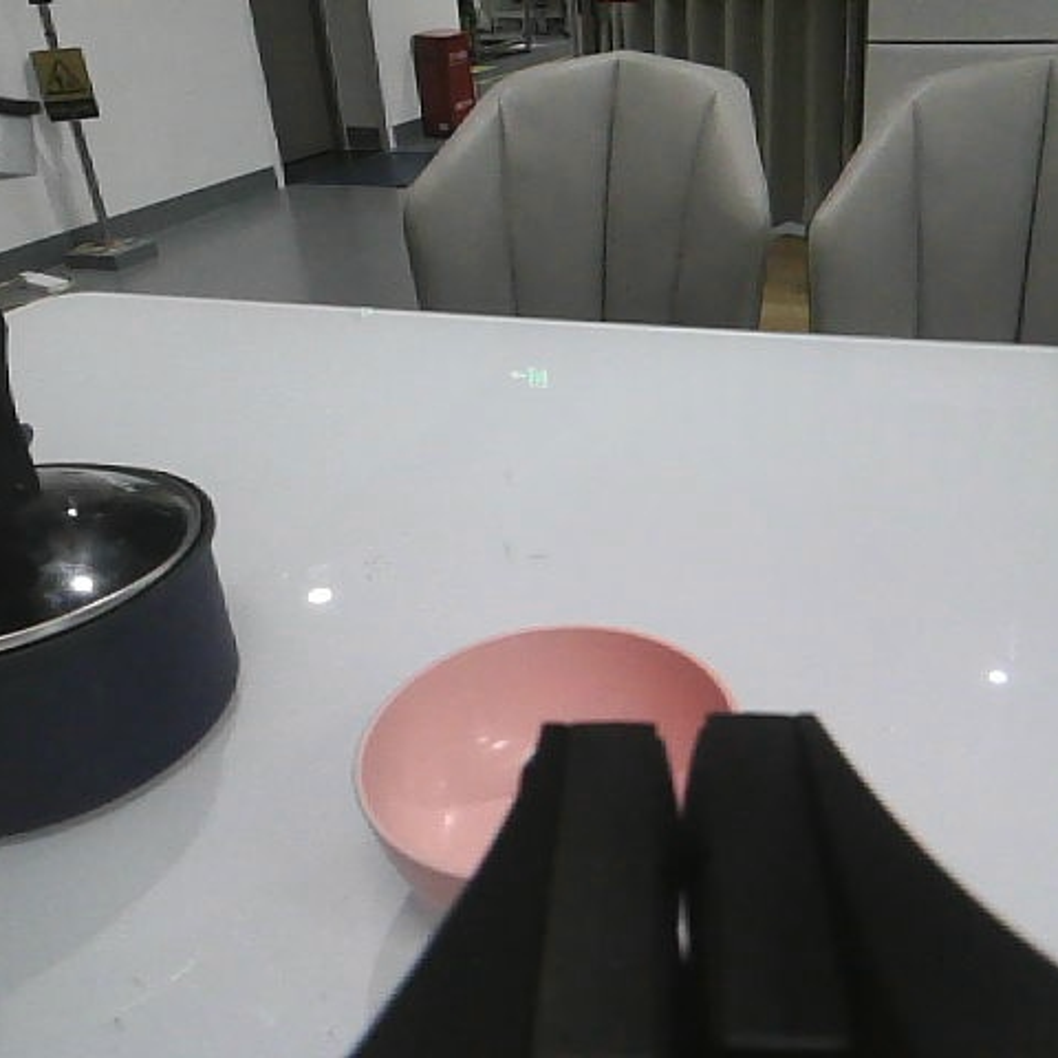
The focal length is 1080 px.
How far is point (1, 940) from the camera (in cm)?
38.1
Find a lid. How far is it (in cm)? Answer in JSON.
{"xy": [104, 530], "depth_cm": 45.4}
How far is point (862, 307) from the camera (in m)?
1.246
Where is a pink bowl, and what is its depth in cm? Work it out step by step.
Location: (444, 754)
Edge pixels: (369, 817), (695, 660)
Size in pixels = √((695 - 369)² + (817 - 660)²) = 362 px
Real size ≈ 13.0 cm
Depth = focal length × real size / size in pixels = 1080 × 13.0 / 362 = 38.8 cm
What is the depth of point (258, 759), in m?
0.461
